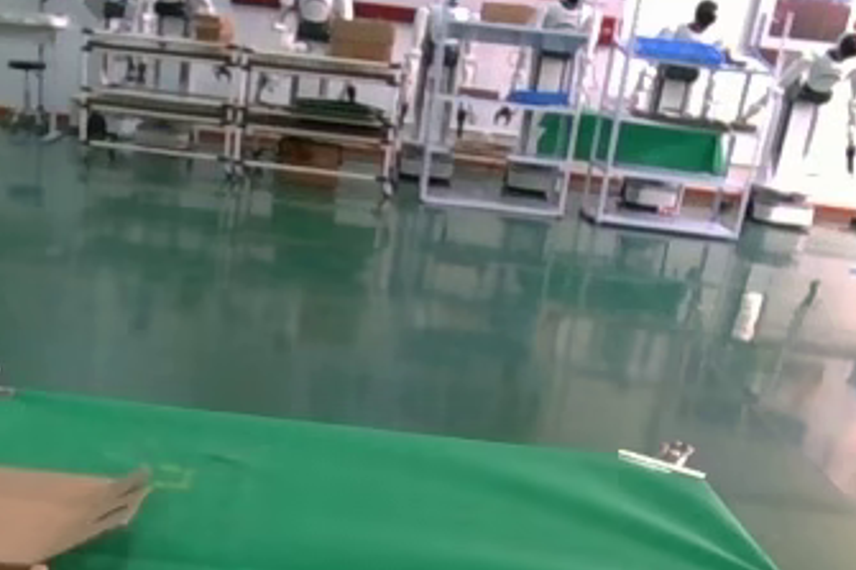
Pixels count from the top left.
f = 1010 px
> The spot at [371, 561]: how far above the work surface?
0.0 centimetres
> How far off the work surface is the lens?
31.7 centimetres
